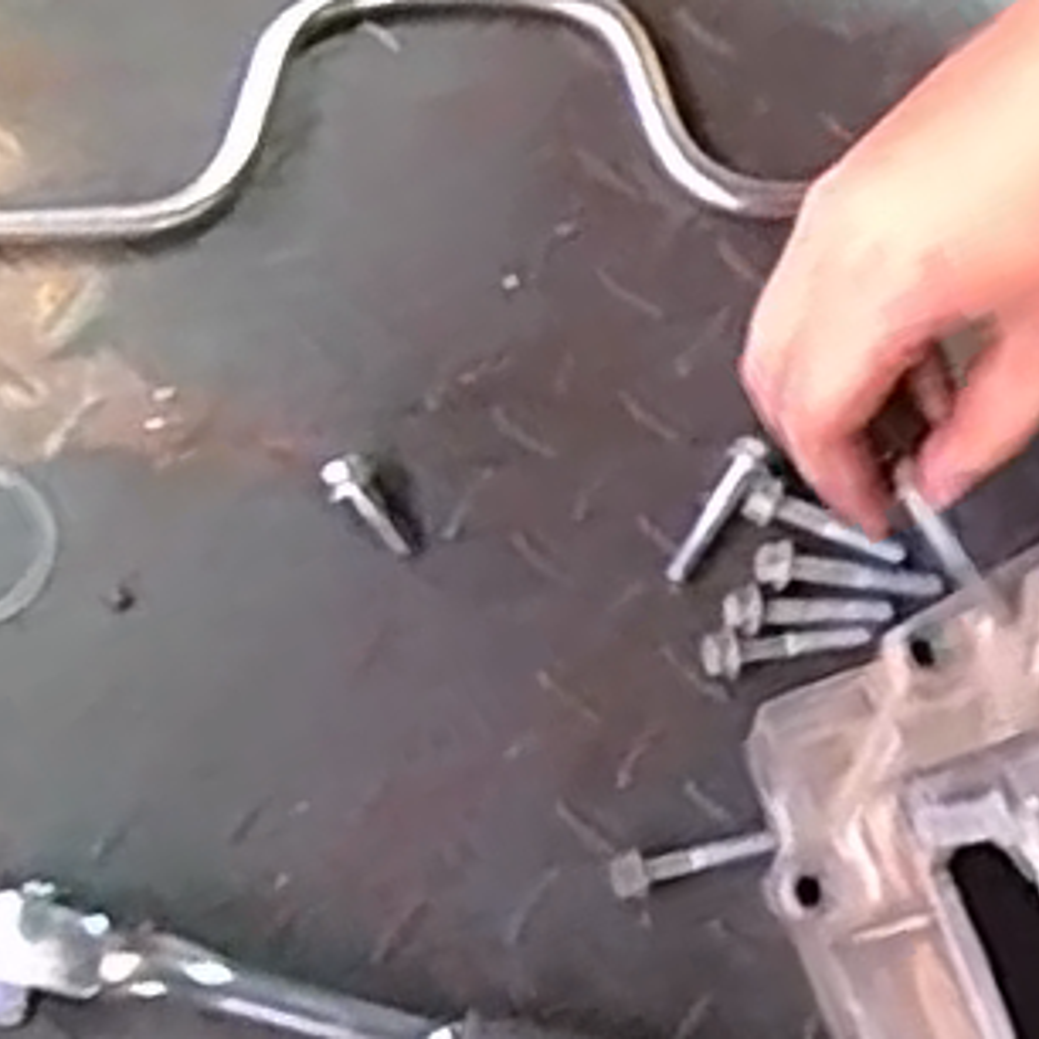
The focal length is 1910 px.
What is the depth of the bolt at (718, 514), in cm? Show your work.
Edges: (763, 440), (664, 573)
True size: about 4.9 cm
Apparent size = sqrt((763 - 664)^2 + (573 - 440)^2) = 166 px
Depth = focal length * true size / apparent size = 1910 * 4.9 / 166 = 56.4 cm
